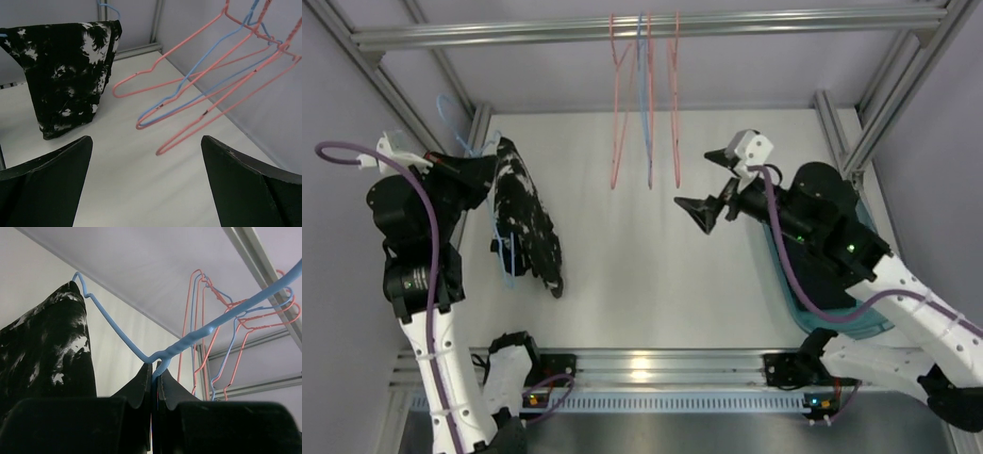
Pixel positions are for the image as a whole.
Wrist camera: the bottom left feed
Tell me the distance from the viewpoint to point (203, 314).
around 86.6 centimetres
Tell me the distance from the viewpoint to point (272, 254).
around 57.6 centimetres
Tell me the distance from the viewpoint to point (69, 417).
around 3.2 centimetres
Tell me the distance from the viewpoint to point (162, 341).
around 86.0 centimetres
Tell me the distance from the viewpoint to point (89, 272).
around 68.3 centimetres
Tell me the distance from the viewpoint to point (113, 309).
around 70.8 centimetres
